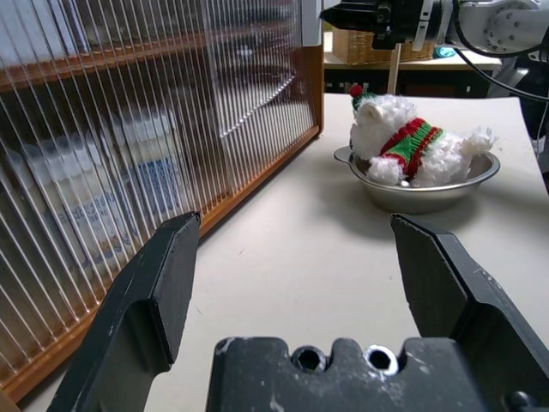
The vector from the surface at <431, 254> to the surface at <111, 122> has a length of 20 cm.
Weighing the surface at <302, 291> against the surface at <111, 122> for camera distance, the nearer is the surface at <111, 122>.
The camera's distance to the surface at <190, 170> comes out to 28 cm.
